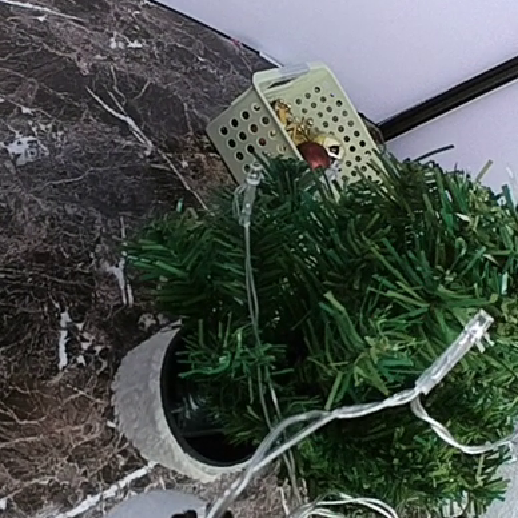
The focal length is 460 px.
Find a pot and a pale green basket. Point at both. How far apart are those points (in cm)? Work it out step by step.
Pot: at (163, 419), depth ≈ 25.3 cm
Pale green basket: at (246, 131), depth ≈ 41.7 cm
Offset across the image ≈ 23.3 cm
Depth offset = 41.7 − 25.3 = 16.4 cm
Distance = √(offset across the image² + depth offset²) = √(23.3² + 16.4²) = 28.5 cm
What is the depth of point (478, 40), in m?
0.60
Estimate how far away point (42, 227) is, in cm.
30.5
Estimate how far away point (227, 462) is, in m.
0.27
